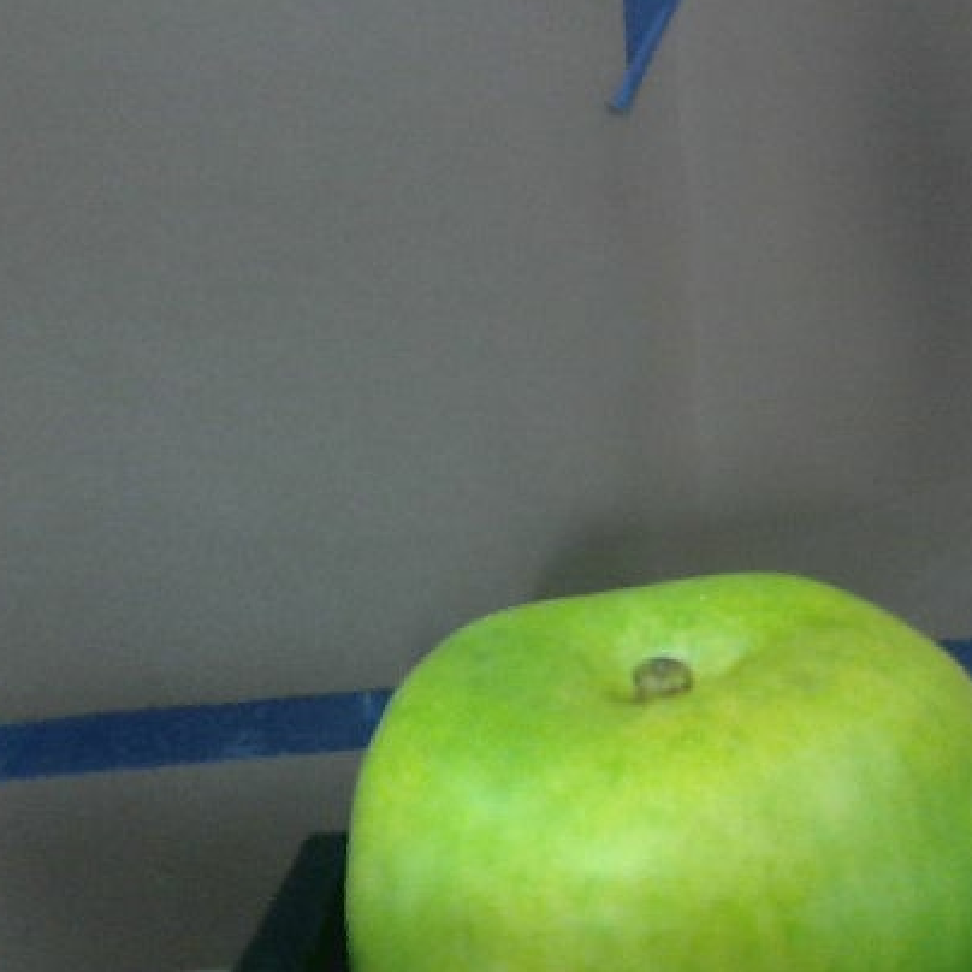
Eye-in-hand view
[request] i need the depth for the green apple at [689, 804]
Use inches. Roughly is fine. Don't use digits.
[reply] five inches
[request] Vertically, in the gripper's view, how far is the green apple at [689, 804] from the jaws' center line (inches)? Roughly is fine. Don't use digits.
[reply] up: one inch
